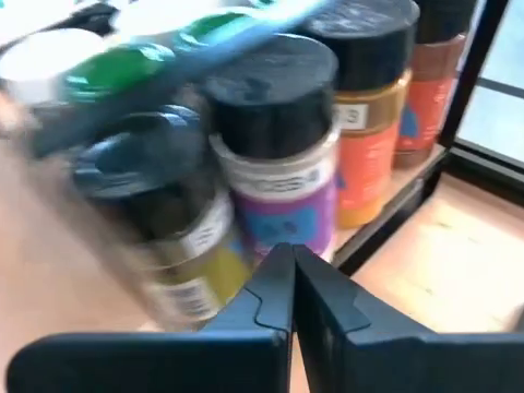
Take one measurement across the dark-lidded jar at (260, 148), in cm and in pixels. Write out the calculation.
Real span ≈ 4.3 cm
Edge pixels: (215, 151), (337, 145)
Span in pixels = √((337 − 215)² + (151 − 145)²) = 122 px
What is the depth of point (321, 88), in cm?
10.7
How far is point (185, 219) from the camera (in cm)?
10.5
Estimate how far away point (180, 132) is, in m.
0.11
